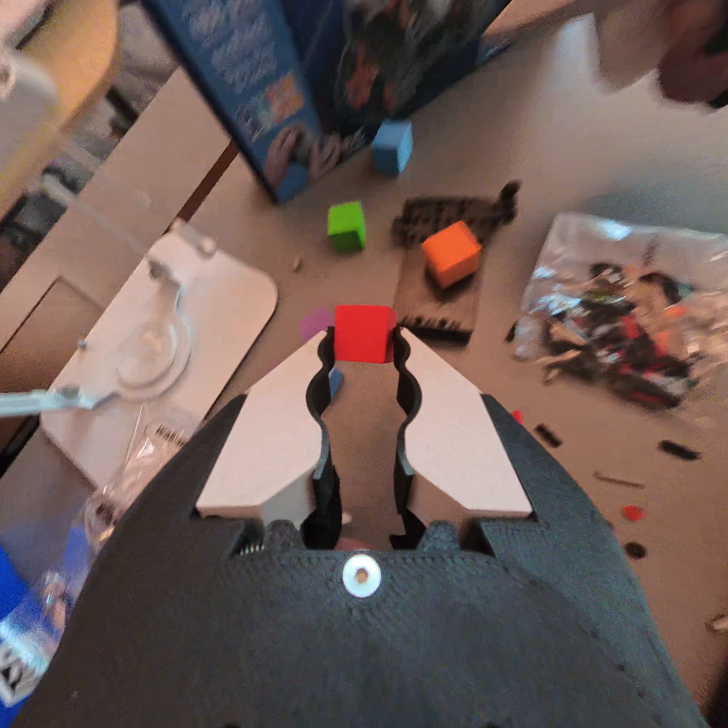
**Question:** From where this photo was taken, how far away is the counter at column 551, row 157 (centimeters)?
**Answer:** 24.6 cm.

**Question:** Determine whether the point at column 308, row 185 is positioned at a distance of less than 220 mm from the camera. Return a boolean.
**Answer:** False

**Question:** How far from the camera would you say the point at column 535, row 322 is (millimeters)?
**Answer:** I'd estimate 211 mm.

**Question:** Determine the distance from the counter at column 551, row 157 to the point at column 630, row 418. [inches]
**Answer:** 8.2 in or so.

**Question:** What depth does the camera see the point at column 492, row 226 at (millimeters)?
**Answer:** The depth is 240 mm.

